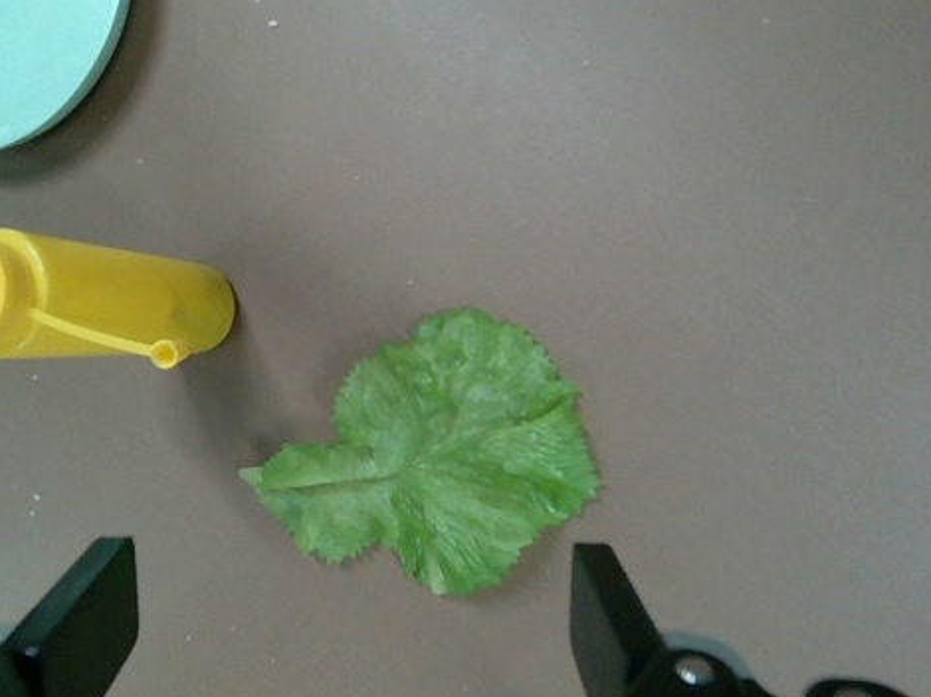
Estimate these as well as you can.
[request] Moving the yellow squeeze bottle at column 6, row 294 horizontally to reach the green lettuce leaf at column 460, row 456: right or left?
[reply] right
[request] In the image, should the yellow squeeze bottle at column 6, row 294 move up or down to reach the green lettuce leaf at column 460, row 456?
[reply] down
